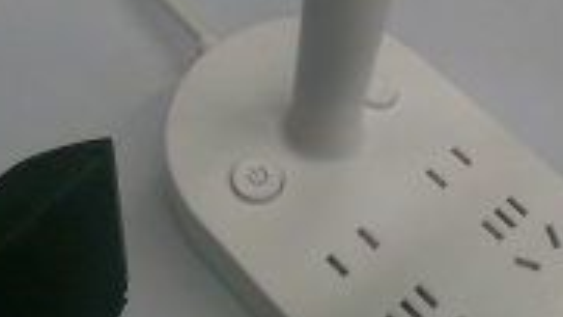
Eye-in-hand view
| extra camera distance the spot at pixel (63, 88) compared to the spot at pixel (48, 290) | 18 centimetres |
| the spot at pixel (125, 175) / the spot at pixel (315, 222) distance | 8 centimetres |
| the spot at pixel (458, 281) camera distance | 20 centimetres |
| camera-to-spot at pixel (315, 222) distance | 20 centimetres |
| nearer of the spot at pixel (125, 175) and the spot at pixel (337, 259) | the spot at pixel (337, 259) |
